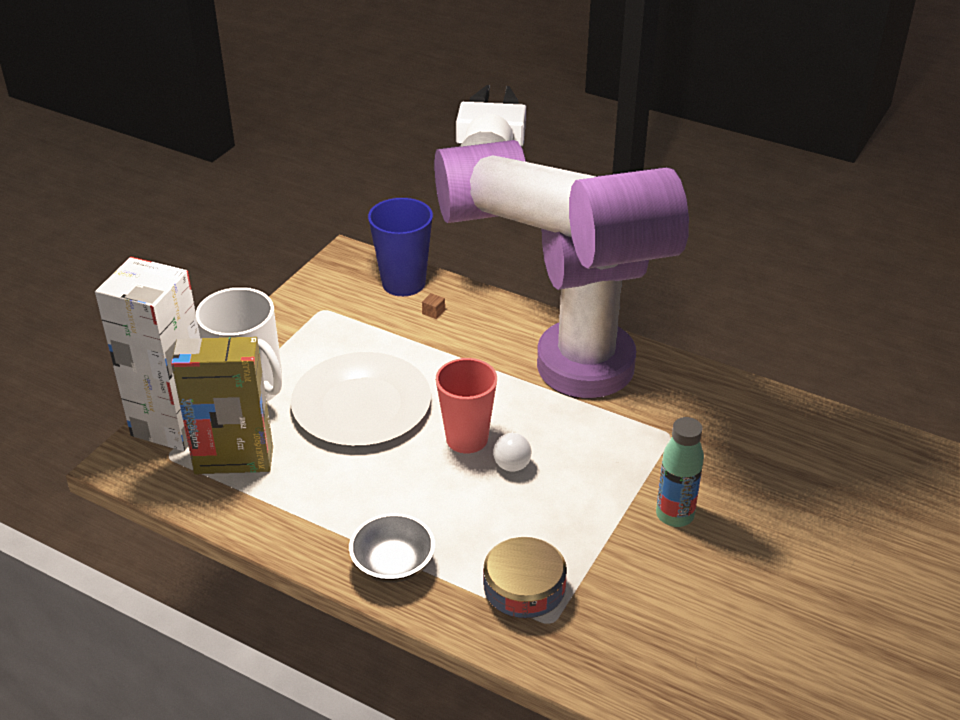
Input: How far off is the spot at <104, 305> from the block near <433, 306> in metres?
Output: 0.44
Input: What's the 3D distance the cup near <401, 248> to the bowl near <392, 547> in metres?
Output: 0.44
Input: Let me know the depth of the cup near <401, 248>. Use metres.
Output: 1.61
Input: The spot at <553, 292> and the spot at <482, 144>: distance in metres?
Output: 1.35
